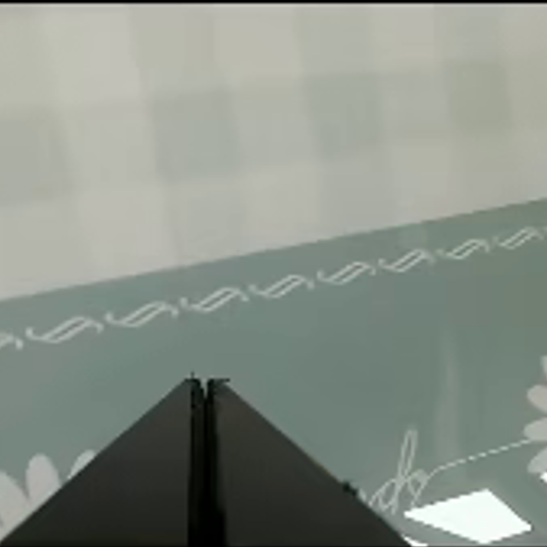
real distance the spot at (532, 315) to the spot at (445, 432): 81 mm
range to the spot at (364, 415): 395 mm
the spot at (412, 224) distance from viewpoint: 400 mm
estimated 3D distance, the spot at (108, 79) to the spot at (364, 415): 205 mm
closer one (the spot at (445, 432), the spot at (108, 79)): the spot at (108, 79)
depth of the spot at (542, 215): 434 mm
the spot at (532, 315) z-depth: 435 mm
